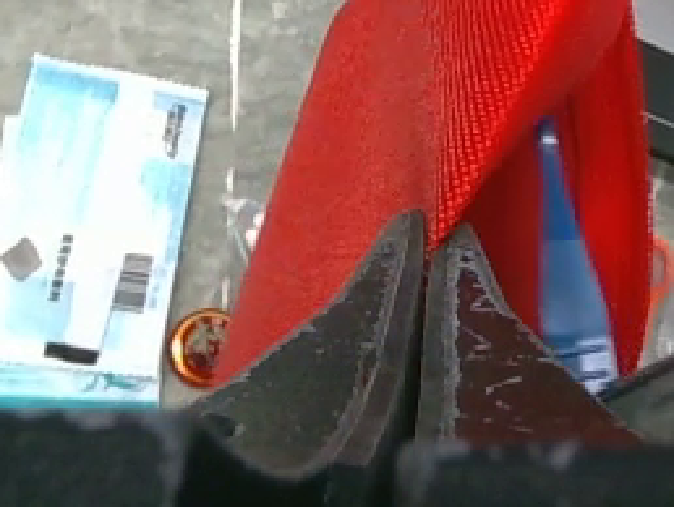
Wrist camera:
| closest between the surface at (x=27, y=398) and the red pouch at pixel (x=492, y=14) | the red pouch at pixel (x=492, y=14) |
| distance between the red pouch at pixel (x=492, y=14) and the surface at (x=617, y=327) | 2.5 inches |
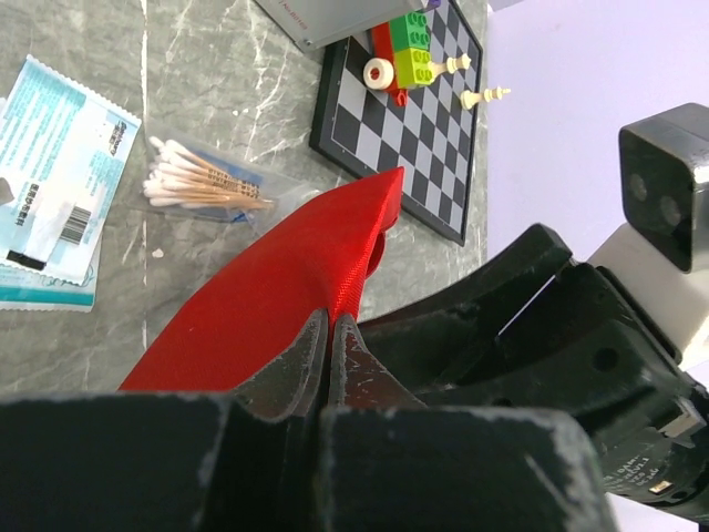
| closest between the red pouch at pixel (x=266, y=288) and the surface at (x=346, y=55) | the red pouch at pixel (x=266, y=288) |
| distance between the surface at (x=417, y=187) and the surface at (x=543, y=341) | 14.0 inches |
